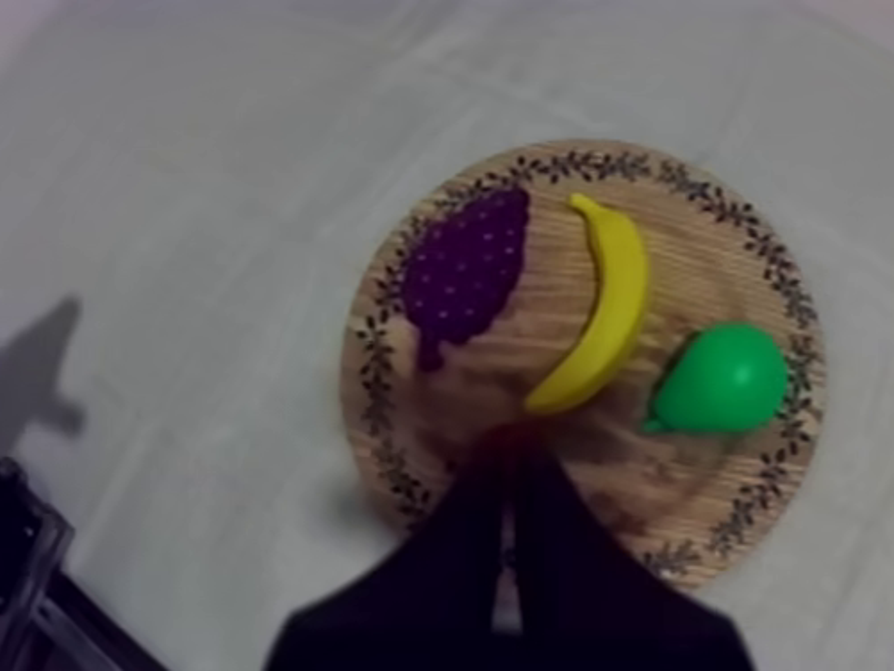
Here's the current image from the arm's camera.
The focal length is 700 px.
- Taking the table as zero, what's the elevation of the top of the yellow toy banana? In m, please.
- 0.037m
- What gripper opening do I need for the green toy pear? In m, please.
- 0.071m
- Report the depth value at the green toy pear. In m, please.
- 0.375m
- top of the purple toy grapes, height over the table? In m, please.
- 0.050m
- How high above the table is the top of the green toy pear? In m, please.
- 0.059m
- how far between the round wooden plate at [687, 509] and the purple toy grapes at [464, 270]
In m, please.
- 0.195m
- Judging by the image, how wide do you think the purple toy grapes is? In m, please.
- 0.065m
